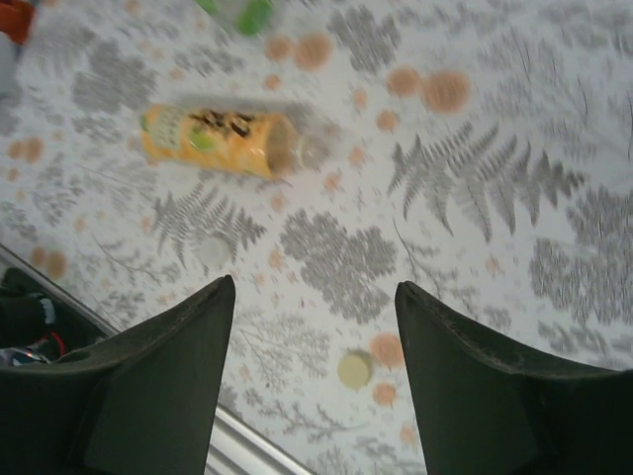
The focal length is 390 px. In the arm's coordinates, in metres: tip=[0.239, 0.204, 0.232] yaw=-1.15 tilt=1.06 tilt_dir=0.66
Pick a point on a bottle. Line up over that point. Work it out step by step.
Bottle: at (260, 143)
Where the gripper would land: (411, 290)
Gap right in the picture ~ -0.117 m
Gap up in the picture ~ 0.129 m
Picture right, in the arm's axes = (cos(yaw), sin(yaw)) = (cos(-1.15), sin(-1.15)) = (0.408, -0.913)
Picture up, in the arm's axes = (-sin(yaw), cos(yaw)) = (0.913, 0.408)
Move = gap right * picture right + gap up * picture up = -0.117 * (0.408, -0.913) + 0.129 * (0.913, 0.408) = (0.070, 0.159) m
Target = tip + move = (0.239, 0.204) + (0.070, 0.159) = (0.309, 0.363) m
Distance to move = sqrt(0.070**2 + 0.159**2) = 0.174 m
Lined up before the move (within 0.02 m)? 0.174 >= 0.02, so no
